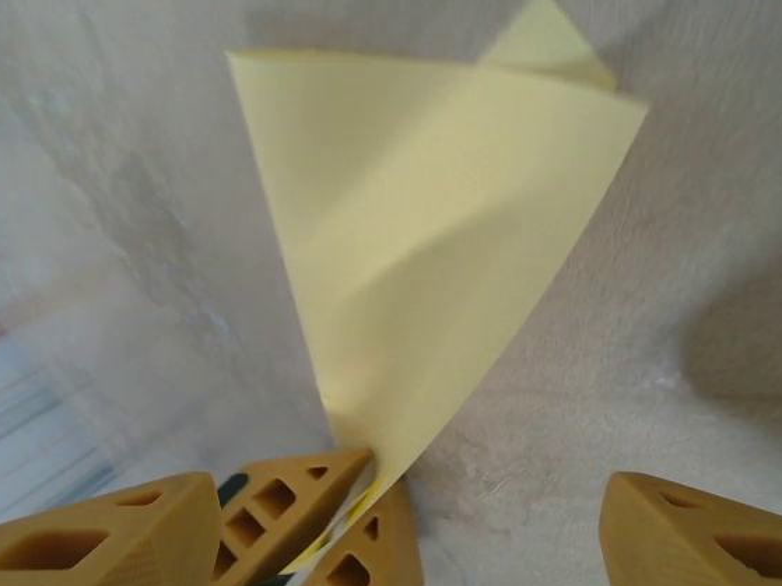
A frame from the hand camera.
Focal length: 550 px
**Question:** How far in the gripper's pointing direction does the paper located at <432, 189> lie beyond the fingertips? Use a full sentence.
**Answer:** Measured along the approach axis, the fingertips are short of the paper located at <432, 189> by 3.9 centimeters.

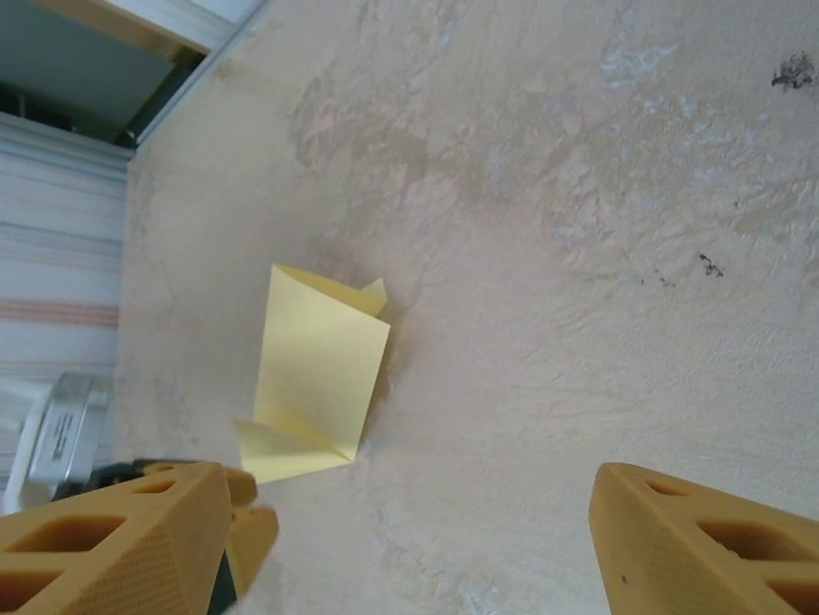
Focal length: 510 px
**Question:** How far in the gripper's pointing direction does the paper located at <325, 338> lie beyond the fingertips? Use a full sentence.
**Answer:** Measured along the approach axis, the fingertips are short of the paper located at <325, 338> by 20.9 centimeters.

